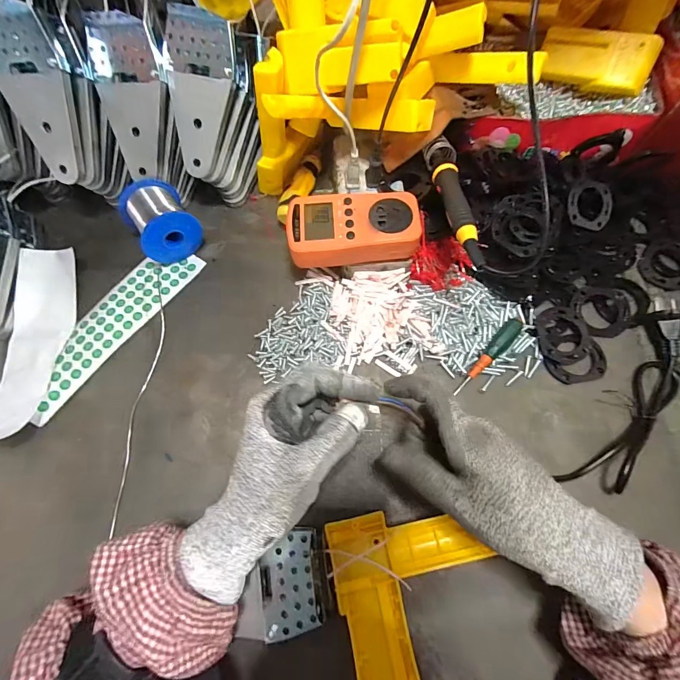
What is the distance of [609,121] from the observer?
14.41 inches

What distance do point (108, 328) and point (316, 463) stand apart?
0.933 ft

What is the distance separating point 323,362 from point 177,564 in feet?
0.641

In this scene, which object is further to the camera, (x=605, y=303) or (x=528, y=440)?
(x=605, y=303)

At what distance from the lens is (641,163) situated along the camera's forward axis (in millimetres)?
389

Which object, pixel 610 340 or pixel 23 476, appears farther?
pixel 610 340

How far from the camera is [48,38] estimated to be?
0.300m

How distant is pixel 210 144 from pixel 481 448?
0.383 m

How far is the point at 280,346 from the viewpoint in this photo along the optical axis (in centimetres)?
34.9

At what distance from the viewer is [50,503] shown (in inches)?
11.72

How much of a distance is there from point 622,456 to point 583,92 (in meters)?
0.402

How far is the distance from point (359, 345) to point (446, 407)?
0.130m

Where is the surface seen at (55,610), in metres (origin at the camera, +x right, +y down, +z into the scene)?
(-0.189, 0.180, 0.228)

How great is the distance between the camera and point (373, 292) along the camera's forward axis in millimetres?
358

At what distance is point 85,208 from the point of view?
1.348ft

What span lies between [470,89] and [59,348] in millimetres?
506

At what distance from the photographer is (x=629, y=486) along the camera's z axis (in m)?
0.303

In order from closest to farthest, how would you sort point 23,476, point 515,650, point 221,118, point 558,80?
point 515,650 → point 23,476 → point 221,118 → point 558,80

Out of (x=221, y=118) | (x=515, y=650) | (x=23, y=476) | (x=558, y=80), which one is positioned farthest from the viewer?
(x=558, y=80)

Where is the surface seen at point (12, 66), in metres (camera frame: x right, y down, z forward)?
(-0.295, -0.246, 0.309)

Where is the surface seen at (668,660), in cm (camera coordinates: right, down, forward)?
(17.0, 16.6, 17.8)

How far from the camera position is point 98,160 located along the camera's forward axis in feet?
1.199

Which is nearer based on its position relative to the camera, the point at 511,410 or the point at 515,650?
the point at 515,650
